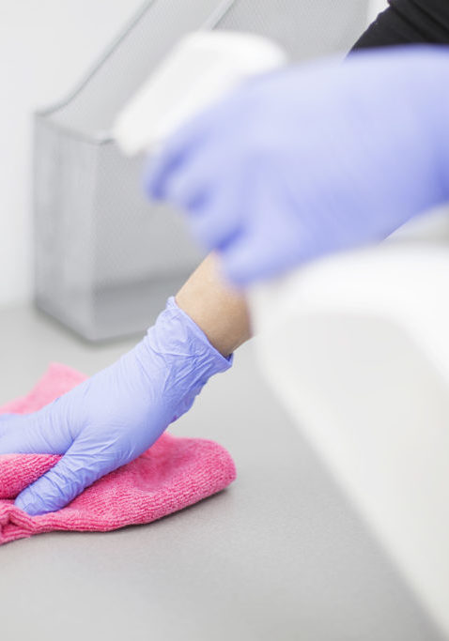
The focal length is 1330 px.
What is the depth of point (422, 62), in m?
0.62
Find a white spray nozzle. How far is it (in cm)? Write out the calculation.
Position in the image: (192, 83)
Endpoints: (115, 136), (261, 37)
Size in pixels = √((261 − 115)² + (136 − 37)²) = 176 px
True size ≈ 8.5 cm
Depth = focal length × true size / size in pixels = 1330 × 8.5 / 176 = 64.2 cm
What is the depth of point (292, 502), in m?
0.95
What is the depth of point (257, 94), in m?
0.61
